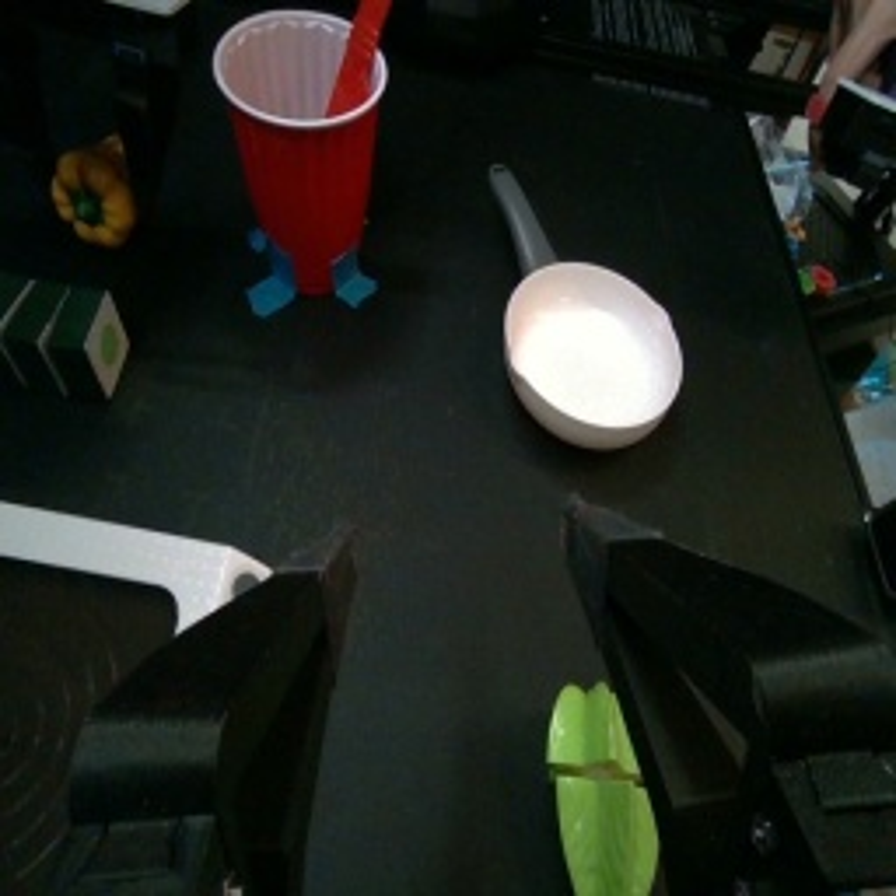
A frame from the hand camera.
Sliding the squash straight sideways out of the frame, which way is the longer trip, left or right?
(1) right
(2) left
Answer: 1
If the squash were slid straight toward the red cup, would it move left or right across the image?
(1) left
(2) right
Answer: 2
If someone looks at this photo as it is, which side, left or right, should they search for the red cup?
(1) left
(2) right
Answer: 1
